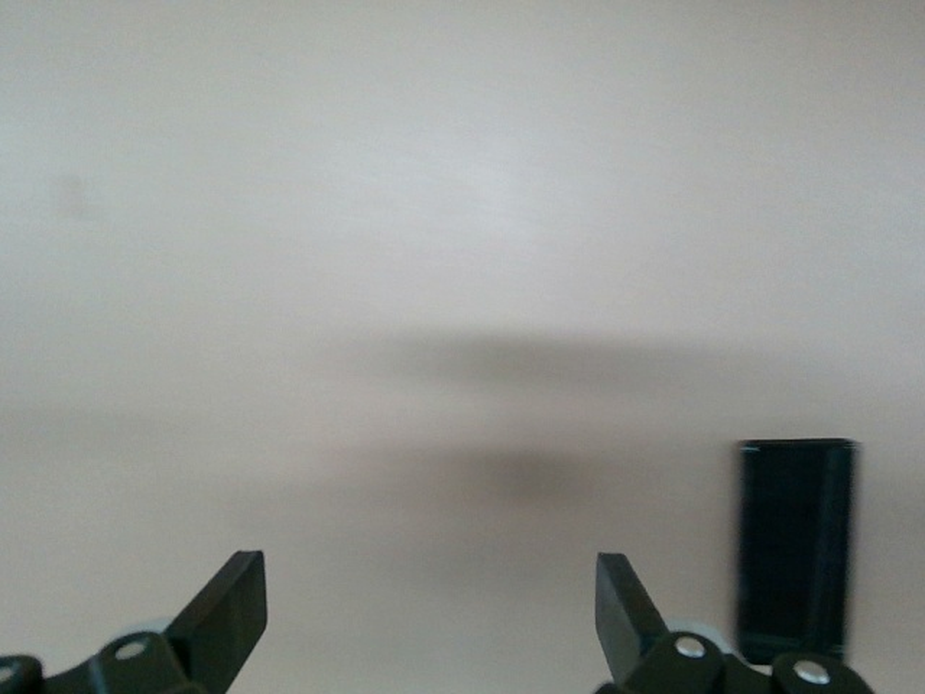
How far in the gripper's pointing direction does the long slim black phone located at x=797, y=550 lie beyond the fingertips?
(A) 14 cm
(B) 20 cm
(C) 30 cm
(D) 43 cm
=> (B) 20 cm
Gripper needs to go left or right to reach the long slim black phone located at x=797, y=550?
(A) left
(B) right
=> (B) right
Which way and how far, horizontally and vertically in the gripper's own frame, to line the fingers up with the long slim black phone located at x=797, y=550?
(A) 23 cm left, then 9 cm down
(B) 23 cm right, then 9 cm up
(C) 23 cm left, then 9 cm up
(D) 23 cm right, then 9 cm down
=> (D) 23 cm right, then 9 cm down
